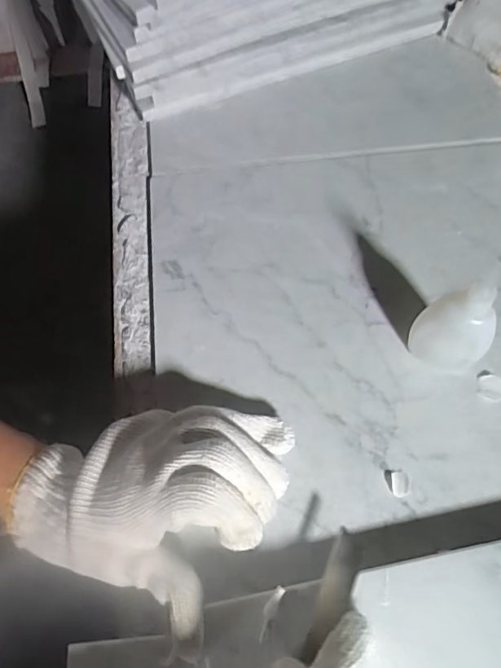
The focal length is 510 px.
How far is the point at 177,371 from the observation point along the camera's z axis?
1.118ft

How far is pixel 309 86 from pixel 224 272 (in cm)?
21.5

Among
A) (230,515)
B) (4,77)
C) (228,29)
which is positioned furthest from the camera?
(4,77)

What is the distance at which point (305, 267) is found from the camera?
14.83 inches

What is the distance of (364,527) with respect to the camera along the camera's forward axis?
0.290 m

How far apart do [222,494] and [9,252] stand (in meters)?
1.691

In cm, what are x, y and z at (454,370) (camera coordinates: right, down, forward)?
(13.5, 2.5, 33.6)

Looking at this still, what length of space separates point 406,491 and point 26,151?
1.671 m

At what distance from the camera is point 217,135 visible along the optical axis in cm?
45.0

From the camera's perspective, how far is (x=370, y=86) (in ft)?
1.577

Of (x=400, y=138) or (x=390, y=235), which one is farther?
(x=400, y=138)

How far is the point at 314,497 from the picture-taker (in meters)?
0.299

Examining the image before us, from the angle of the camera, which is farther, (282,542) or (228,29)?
(228,29)

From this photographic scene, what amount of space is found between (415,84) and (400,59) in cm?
3.8

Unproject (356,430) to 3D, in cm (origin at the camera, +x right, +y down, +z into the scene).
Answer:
(6.7, 6.2, 31.8)

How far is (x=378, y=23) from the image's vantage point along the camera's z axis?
1.600 ft

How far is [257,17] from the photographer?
44.1cm

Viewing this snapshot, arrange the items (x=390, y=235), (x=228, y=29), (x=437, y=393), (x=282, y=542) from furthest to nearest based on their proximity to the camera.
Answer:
(x=228, y=29) > (x=390, y=235) > (x=437, y=393) > (x=282, y=542)

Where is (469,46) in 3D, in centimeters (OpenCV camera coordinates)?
(19.9, -25.9, 49.0)

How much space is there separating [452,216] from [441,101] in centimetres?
13.1

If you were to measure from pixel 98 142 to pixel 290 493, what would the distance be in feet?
5.037

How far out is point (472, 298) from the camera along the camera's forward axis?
27.8 centimetres

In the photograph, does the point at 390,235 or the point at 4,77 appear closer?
the point at 390,235
